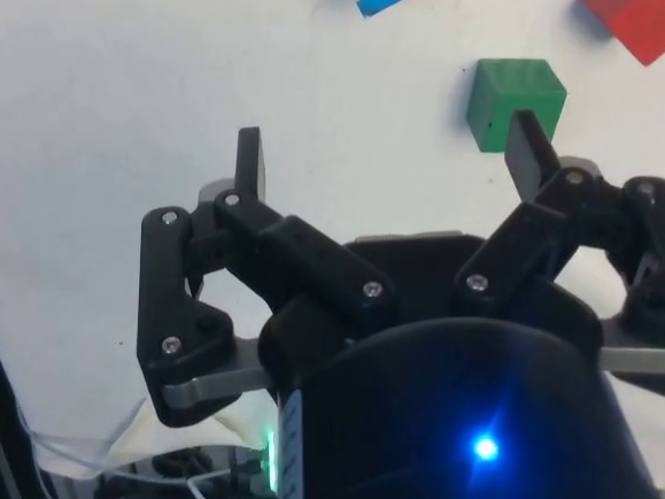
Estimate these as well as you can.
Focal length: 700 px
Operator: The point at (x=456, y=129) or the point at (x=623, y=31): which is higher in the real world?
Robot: point at (x=623, y=31)
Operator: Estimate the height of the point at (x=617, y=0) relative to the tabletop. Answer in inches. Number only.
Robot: 1.4
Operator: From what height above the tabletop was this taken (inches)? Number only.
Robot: 18.5
